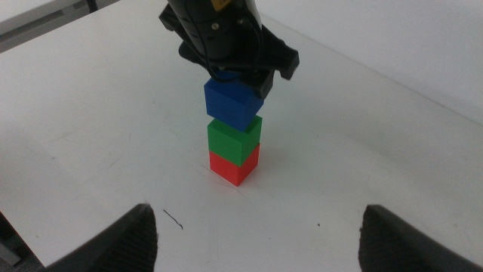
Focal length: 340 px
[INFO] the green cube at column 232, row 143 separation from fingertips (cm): 30
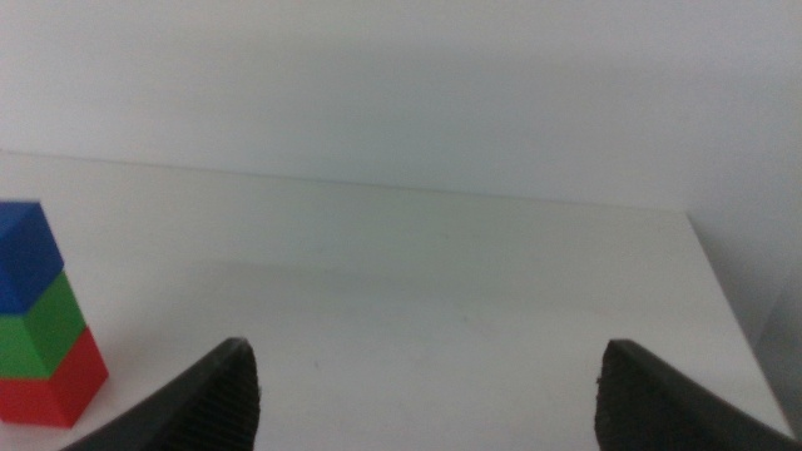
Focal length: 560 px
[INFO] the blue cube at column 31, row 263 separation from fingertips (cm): 32
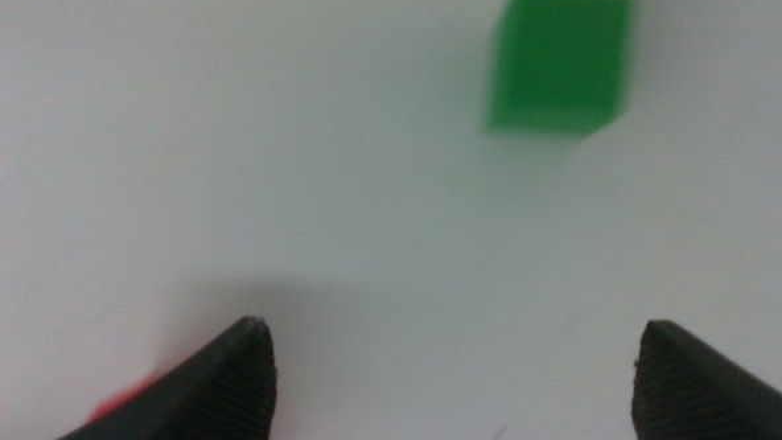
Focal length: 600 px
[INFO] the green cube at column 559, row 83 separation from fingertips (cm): 16
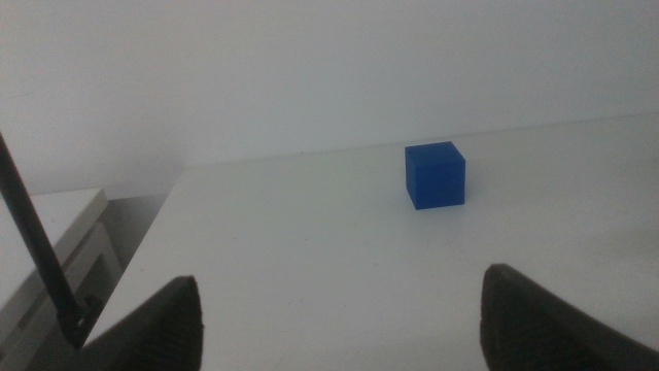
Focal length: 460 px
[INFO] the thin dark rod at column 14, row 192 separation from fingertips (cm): 42
